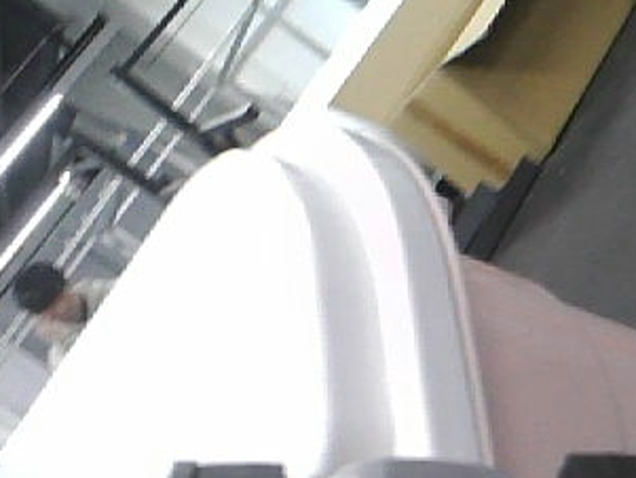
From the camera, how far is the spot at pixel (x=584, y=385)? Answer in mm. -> 181 mm.
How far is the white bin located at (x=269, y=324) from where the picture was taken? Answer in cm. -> 16.9 cm.
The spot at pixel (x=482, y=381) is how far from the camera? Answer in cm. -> 15.8 cm.
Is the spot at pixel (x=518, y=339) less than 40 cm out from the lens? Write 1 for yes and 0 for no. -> 1
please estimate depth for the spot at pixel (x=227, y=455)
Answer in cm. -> 15.9 cm.
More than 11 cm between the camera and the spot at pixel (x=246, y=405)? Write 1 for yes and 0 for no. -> 1
